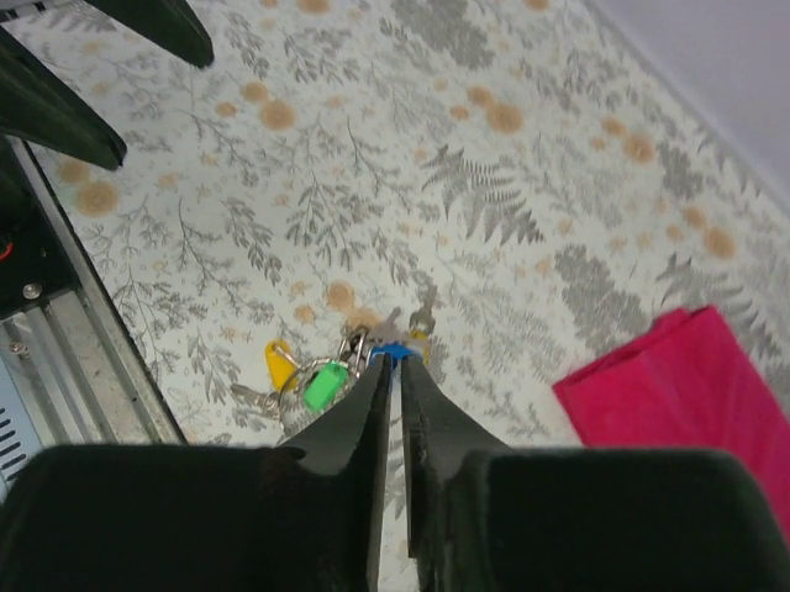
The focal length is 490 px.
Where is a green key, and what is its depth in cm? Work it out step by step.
Position in the image: (333, 375)
Endpoints: (309, 407), (341, 364)
Size in pixels = √((341 − 309)² + (407 − 364)²) = 54 px
Physical size ≈ 4.7 cm
Depth = focal length × physical size ÷ size in pixels = 490 × 4.7 ÷ 54 = 42.6 cm
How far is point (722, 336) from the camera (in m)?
0.480
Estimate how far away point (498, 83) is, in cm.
59.1
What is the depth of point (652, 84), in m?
0.632
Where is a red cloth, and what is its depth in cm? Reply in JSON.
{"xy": [679, 387], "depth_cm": 46.1}
